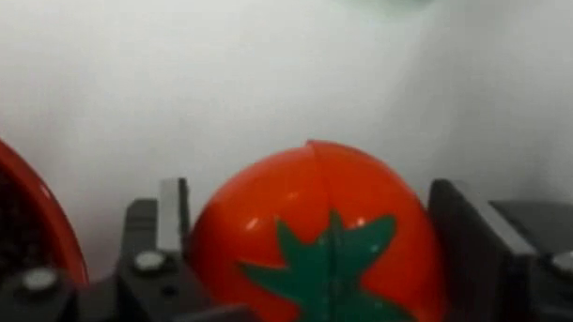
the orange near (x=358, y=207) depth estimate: 0.148 m
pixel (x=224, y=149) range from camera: 0.302 m
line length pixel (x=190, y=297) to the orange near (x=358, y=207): 0.048 m
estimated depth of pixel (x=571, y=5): 0.302 m
